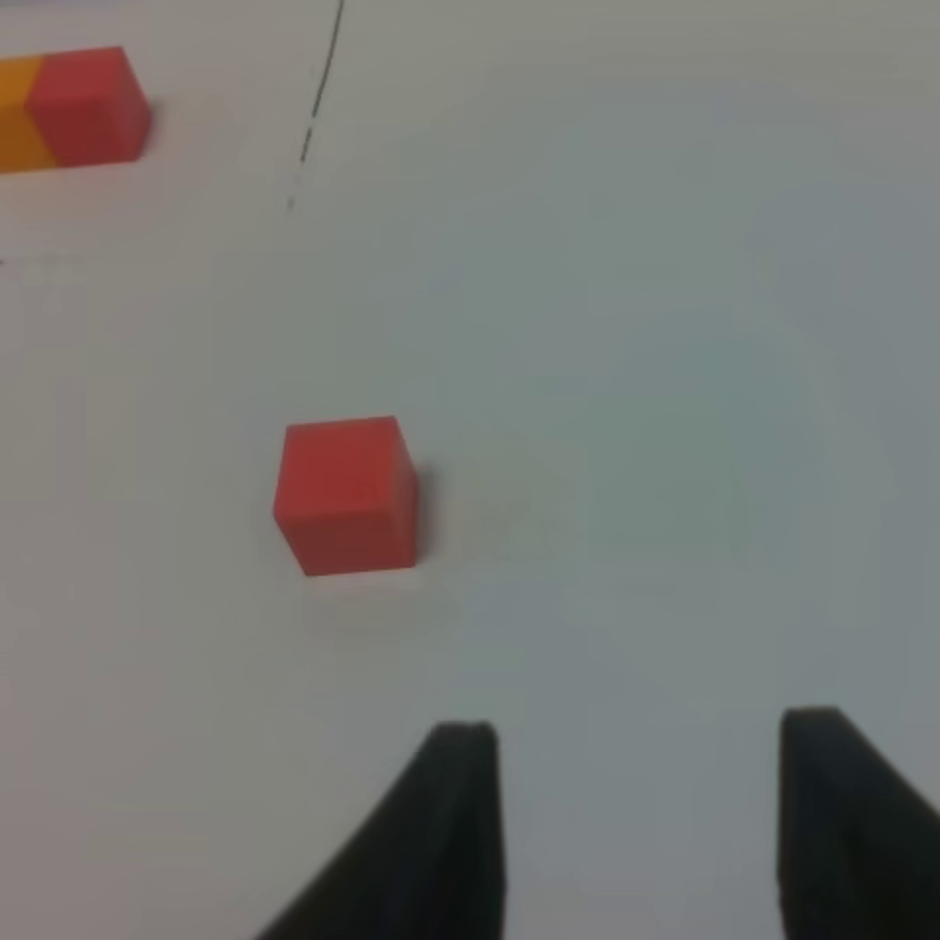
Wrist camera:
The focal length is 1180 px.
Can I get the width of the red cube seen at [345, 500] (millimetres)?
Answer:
50 millimetres
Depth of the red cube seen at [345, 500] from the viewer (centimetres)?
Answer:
About 37.7 centimetres.
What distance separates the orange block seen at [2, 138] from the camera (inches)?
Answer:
About 21.7 inches from the camera.
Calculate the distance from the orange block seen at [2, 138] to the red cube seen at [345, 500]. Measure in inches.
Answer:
Straight line: 12.0 inches.
